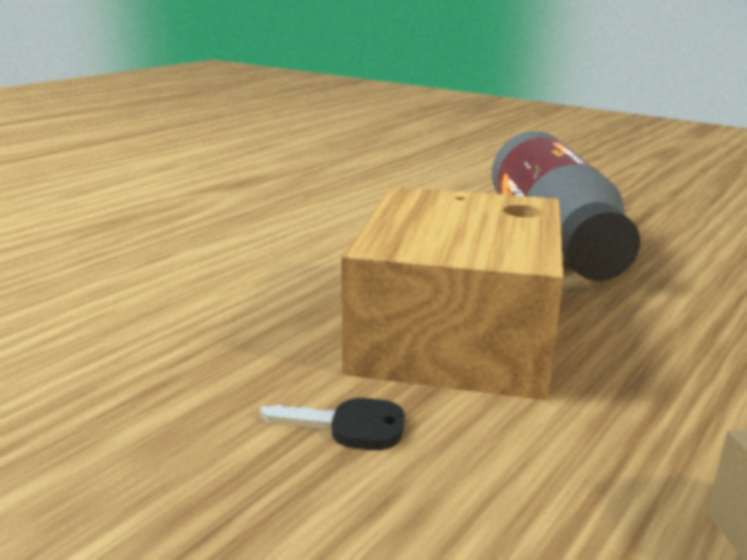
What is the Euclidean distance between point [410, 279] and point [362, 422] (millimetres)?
46 mm
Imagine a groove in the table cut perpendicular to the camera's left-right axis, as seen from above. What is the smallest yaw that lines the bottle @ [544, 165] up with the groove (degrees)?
4°
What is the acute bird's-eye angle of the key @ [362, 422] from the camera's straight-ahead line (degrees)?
81°
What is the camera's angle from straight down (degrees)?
66°
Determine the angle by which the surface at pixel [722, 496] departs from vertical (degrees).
0°
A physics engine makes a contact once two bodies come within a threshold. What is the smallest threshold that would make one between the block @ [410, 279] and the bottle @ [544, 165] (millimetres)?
7 mm
